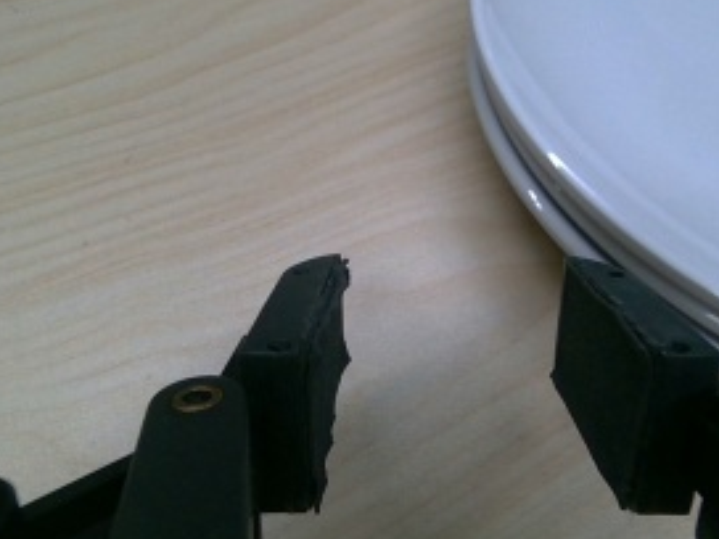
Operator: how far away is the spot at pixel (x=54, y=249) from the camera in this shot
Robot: The scene depth at the spot at pixel (x=54, y=249) is 14.4 cm.
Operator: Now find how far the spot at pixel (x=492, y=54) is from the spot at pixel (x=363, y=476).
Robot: The real-world distance between the spot at pixel (x=363, y=476) and the spot at pixel (x=492, y=54) is approximately 10.1 cm.
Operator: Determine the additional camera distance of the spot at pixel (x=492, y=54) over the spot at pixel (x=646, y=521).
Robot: The distance from the camera to the spot at pixel (x=492, y=54) exceeds that to the spot at pixel (x=646, y=521) by 3.1 cm.
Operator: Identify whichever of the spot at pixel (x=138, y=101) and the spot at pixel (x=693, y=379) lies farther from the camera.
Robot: Out of the spot at pixel (x=138, y=101) and the spot at pixel (x=693, y=379), the one further from the camera is the spot at pixel (x=138, y=101).
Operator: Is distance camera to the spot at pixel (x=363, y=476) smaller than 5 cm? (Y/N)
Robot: N
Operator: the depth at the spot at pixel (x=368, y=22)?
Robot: The spot at pixel (x=368, y=22) is at a depth of 18.8 cm.
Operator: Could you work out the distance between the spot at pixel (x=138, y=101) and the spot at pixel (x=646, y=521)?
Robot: The straight-line distance between the spot at pixel (x=138, y=101) and the spot at pixel (x=646, y=521) is 16.6 cm.
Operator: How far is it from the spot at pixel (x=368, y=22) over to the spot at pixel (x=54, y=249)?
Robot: As the crow flies, the spot at pixel (x=368, y=22) to the spot at pixel (x=54, y=249) is 11.7 cm.
